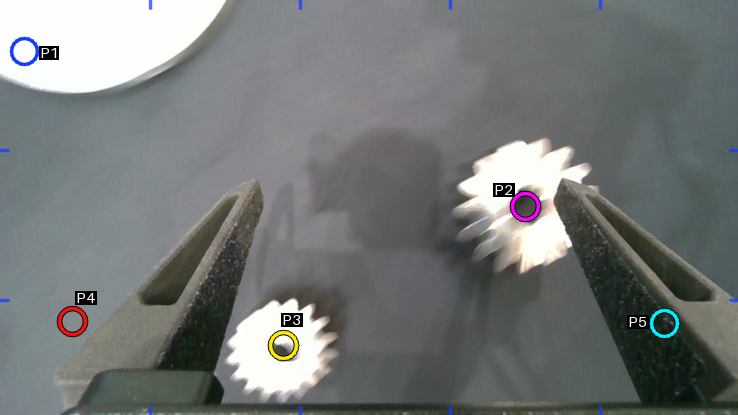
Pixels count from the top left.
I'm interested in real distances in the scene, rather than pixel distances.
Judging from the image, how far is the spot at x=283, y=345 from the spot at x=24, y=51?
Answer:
6.7 inches.
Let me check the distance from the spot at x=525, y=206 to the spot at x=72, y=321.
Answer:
8.6 inches.
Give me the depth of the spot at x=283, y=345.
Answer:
6.4 inches.
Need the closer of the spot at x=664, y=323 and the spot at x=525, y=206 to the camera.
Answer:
The spot at x=664, y=323.
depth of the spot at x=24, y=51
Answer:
6.4 inches.
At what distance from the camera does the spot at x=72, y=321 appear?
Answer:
7.2 inches.
